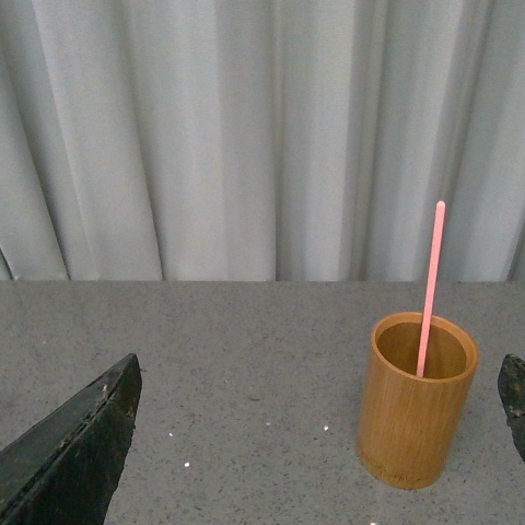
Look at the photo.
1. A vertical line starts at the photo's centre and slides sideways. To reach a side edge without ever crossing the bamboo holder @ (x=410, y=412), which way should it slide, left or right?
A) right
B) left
B) left
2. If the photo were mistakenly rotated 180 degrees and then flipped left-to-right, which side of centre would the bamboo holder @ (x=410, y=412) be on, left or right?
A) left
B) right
B) right
